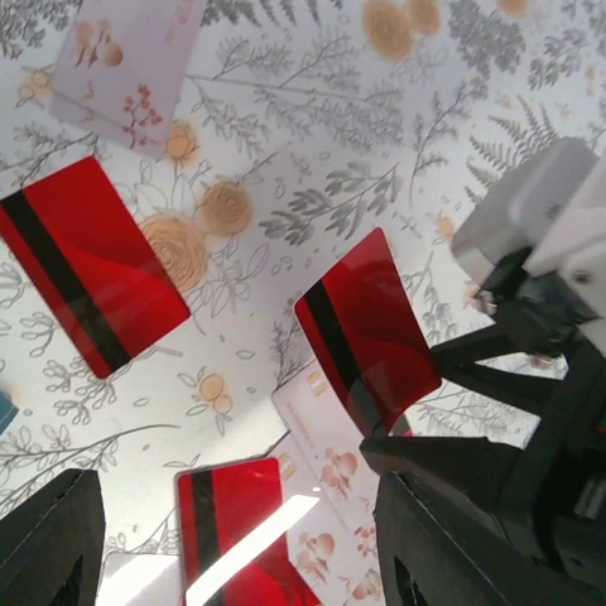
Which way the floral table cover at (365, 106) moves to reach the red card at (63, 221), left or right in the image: left.
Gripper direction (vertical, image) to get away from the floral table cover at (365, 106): down.
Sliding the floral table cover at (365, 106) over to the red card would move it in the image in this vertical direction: down.
